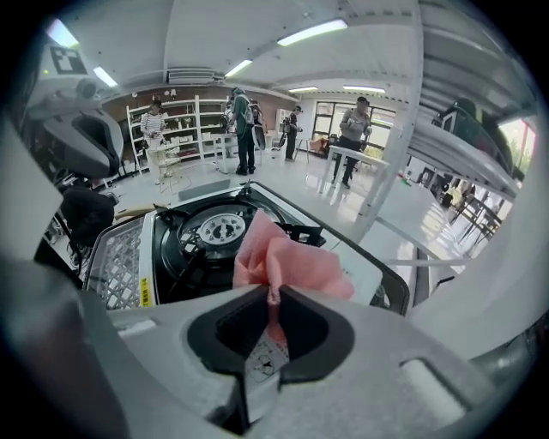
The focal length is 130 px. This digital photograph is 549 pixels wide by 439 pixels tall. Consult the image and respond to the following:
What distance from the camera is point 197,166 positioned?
3.005m

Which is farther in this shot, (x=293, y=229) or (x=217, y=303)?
(x=293, y=229)

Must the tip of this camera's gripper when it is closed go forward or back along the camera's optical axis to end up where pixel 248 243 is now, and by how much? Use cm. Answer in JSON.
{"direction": "forward", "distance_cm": 2.1}

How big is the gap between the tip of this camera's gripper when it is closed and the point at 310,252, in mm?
48

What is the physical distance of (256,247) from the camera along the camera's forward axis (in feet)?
0.408

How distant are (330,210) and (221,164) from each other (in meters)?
2.795

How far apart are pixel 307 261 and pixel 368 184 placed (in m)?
3.554

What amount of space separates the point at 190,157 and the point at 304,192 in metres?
3.752

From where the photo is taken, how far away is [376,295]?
7.48 inches

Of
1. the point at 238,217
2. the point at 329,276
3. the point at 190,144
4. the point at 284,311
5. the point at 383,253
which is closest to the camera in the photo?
the point at 284,311

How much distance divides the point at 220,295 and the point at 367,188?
10.939ft

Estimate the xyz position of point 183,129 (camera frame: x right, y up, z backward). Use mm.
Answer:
(-2792, 2716, -2879)

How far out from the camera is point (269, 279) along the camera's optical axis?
0.355 feet

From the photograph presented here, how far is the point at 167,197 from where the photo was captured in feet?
5.782

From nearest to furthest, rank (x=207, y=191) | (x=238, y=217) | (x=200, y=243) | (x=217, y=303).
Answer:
(x=217, y=303) → (x=200, y=243) → (x=238, y=217) → (x=207, y=191)

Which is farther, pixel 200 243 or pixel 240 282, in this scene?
pixel 200 243

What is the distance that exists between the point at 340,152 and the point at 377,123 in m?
3.741

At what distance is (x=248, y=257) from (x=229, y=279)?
3.2 cm

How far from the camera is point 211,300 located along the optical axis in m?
0.069

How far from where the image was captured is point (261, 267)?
0.383 feet

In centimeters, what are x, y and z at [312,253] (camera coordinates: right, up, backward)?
(3.5, -3.2, -12.0)

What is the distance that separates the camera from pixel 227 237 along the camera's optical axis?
0.171m

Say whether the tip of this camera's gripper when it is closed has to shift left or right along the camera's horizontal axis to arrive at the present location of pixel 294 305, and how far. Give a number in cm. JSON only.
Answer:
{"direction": "right", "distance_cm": 1.9}

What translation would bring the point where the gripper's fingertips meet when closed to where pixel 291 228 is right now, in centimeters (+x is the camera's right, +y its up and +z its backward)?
(2.6, 4.3, -6.4)

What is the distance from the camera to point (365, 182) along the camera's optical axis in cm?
285.1

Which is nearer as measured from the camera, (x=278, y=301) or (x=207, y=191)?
(x=278, y=301)

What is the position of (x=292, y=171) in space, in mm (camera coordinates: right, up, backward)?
(364, 1151, -2920)
